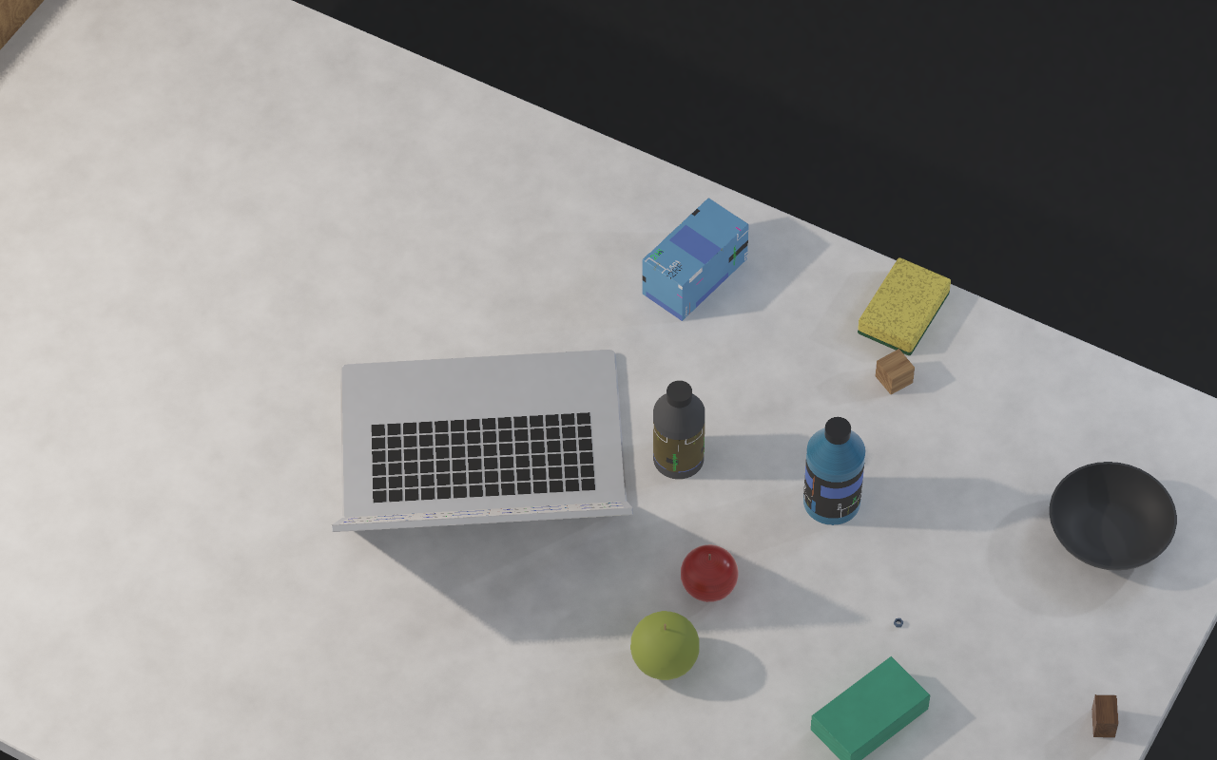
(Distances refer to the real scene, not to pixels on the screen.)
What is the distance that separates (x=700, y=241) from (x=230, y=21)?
75.2 centimetres

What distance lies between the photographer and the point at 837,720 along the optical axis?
139.64 inches

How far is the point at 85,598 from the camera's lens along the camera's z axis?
12.104 feet

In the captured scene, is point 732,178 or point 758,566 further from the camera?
point 732,178

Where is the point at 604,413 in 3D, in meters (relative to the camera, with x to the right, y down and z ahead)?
(-0.005, 0.041, 3.816)

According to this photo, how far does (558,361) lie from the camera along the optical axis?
3.861 m

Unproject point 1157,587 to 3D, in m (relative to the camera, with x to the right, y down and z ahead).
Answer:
(0.637, 0.241, 3.681)

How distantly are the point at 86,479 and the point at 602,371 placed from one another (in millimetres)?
632

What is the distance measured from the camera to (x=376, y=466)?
3775 millimetres

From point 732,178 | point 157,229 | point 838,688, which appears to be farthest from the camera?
point 732,178

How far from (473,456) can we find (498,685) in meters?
0.308

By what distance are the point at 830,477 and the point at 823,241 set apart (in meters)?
0.432

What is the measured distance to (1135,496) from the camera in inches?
147.16

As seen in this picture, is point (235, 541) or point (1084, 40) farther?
point (1084, 40)

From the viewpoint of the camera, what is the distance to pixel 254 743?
357.8 cm

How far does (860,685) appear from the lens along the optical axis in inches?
140.64

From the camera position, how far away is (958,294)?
12.883ft
